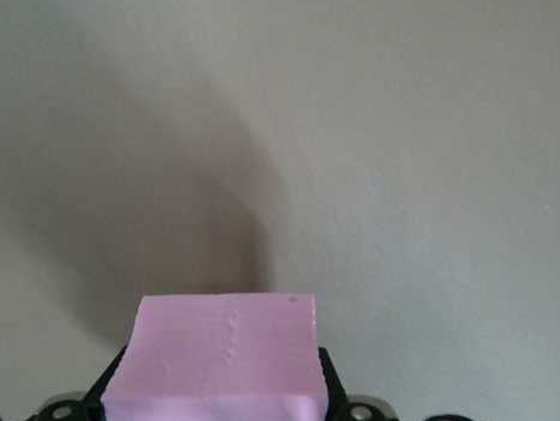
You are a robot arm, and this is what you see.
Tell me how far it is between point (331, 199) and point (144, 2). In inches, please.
4.1 in
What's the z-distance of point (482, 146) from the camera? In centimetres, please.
19.9 cm
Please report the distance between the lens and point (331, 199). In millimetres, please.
197 mm
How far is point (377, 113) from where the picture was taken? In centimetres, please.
18.9 cm
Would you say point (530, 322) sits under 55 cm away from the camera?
yes
